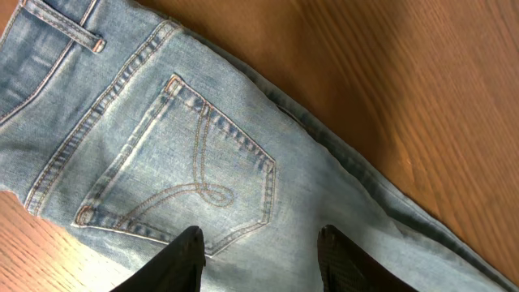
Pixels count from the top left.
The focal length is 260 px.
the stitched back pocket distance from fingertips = 0.15 m.
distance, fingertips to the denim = 0.15 m.
